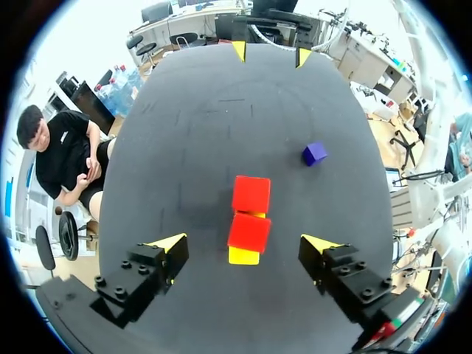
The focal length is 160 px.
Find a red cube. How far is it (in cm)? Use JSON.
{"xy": [249, 230], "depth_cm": 12.4}
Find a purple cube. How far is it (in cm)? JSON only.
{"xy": [313, 154], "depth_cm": 24.4}
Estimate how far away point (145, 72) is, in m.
1.586
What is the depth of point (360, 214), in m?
0.239
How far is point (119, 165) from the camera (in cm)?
27.3
